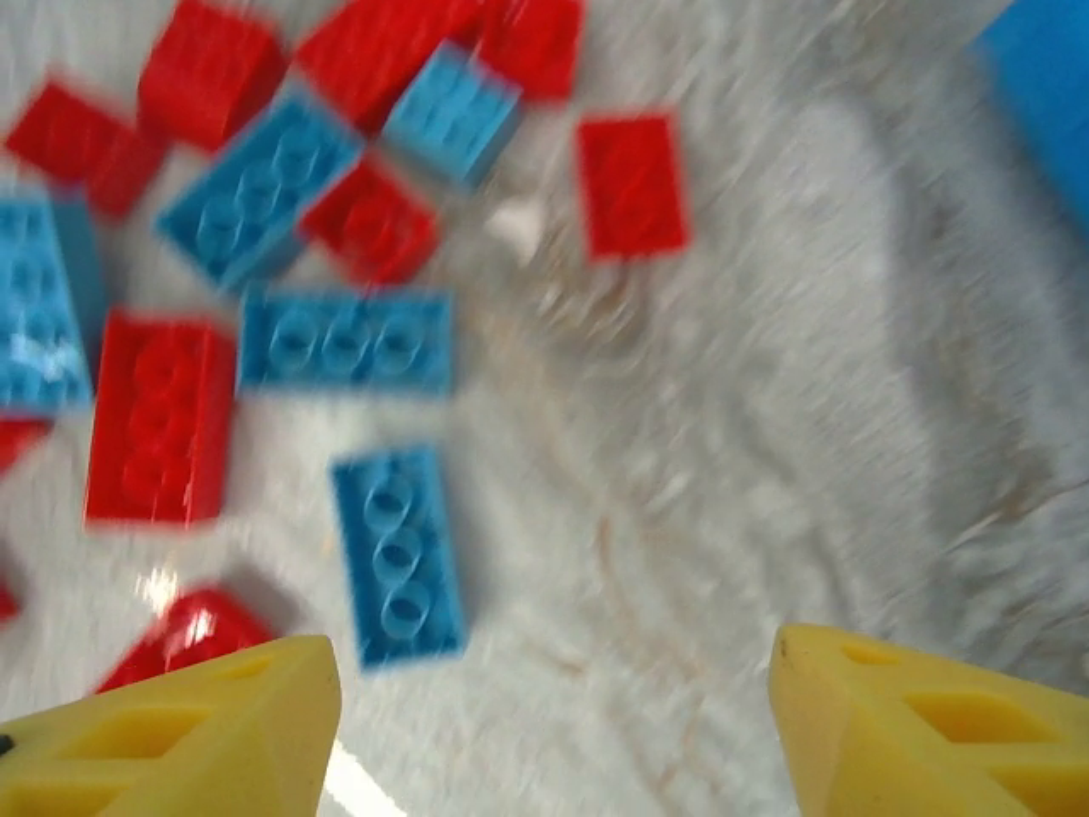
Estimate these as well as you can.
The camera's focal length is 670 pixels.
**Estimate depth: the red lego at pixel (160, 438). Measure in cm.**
Roughly 19.9cm

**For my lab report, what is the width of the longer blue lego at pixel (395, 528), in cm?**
Roughly 3.2cm

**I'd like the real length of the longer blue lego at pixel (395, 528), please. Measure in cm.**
Roughly 6.1cm

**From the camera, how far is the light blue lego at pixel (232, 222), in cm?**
Roughly 21.0cm

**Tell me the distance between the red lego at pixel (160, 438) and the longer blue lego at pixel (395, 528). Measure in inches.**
Roughly 3.0in

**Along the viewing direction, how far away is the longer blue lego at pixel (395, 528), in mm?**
Roughly 201mm

